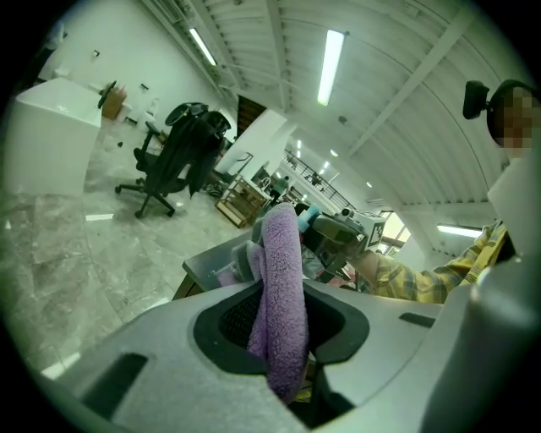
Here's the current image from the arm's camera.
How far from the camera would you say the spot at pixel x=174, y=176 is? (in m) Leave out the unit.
0.91
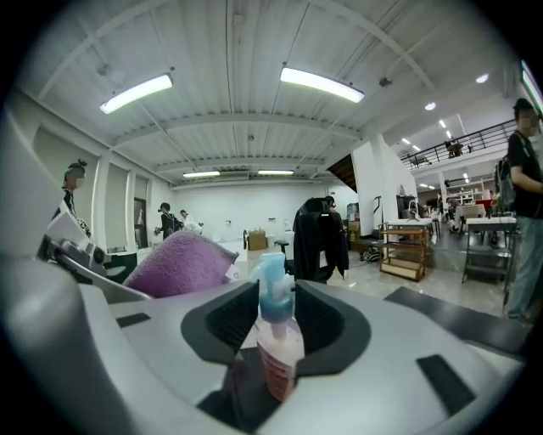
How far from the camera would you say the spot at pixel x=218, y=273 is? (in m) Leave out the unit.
0.12
